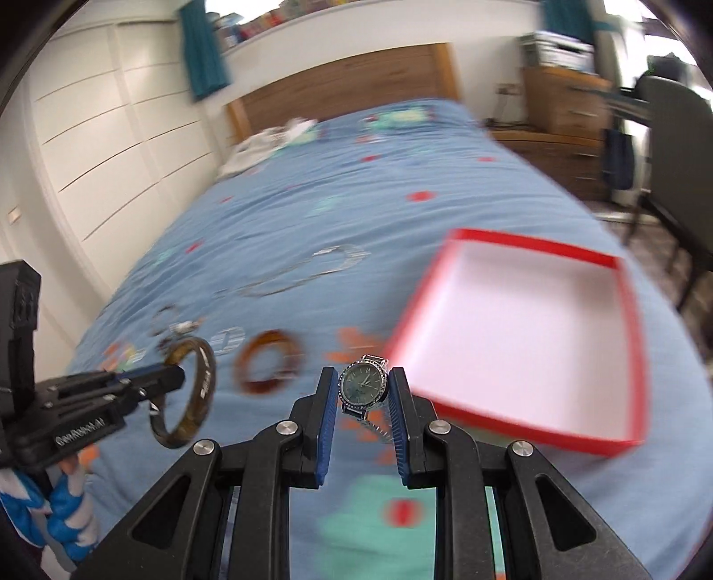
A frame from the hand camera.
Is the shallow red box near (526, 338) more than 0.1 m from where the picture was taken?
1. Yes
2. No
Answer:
1.
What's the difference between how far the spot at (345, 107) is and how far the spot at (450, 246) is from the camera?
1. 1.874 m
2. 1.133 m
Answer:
2.
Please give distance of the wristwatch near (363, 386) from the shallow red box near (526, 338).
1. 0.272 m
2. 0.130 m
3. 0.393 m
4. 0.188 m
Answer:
4.
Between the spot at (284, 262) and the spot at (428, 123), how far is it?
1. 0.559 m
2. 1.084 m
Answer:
2.
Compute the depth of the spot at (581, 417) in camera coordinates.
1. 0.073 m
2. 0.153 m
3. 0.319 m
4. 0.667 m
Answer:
2.
